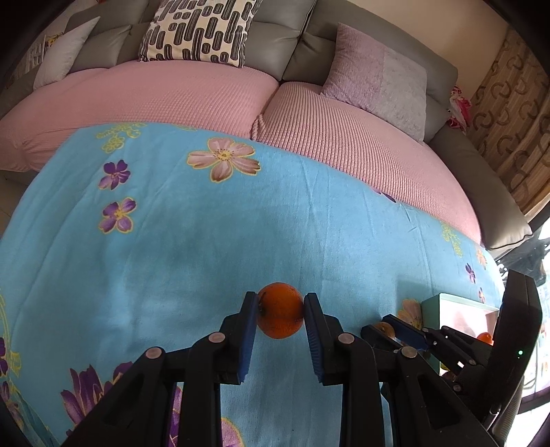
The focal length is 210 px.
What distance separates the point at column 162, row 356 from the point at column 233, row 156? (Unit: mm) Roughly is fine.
229 millimeters
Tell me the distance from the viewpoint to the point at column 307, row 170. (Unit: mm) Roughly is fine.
I'd estimate 263 millimeters.
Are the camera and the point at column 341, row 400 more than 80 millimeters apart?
Yes.
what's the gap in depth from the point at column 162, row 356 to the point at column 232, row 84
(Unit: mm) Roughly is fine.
It's 330 millimeters farther away.
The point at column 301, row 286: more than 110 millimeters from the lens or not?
Yes.
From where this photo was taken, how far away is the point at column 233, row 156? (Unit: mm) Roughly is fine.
It's roughly 238 millimeters from the lens.
